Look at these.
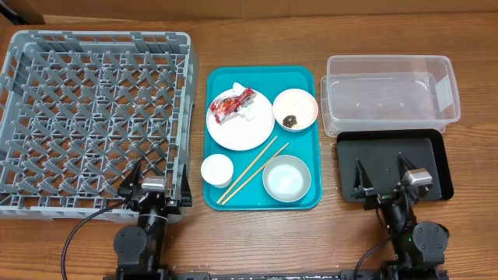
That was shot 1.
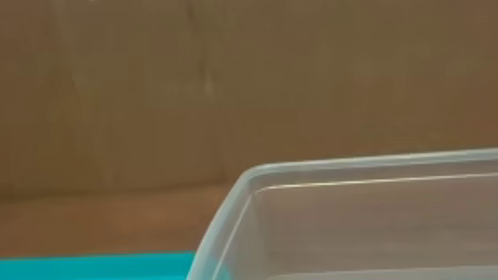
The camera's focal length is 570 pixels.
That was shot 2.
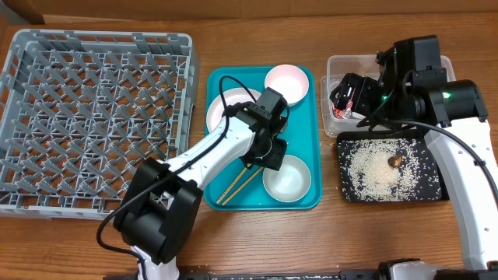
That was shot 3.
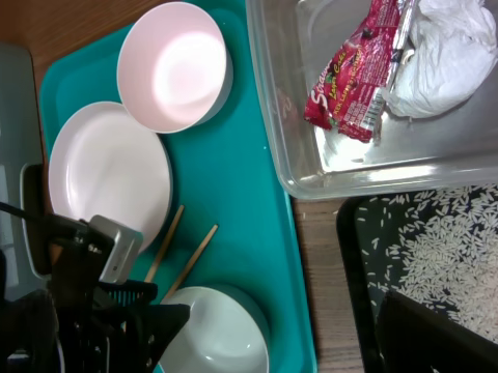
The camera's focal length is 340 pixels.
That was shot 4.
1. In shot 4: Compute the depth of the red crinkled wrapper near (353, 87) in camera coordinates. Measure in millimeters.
274
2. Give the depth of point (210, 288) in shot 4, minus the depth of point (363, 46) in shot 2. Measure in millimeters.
-257
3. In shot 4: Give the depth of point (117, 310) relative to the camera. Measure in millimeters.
234
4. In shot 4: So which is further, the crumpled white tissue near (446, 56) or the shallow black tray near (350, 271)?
shallow black tray
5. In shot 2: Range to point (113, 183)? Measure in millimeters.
676
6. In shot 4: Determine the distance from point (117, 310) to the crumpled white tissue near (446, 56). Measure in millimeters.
286
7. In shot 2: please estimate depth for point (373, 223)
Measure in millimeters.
397
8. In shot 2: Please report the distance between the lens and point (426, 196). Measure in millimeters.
383
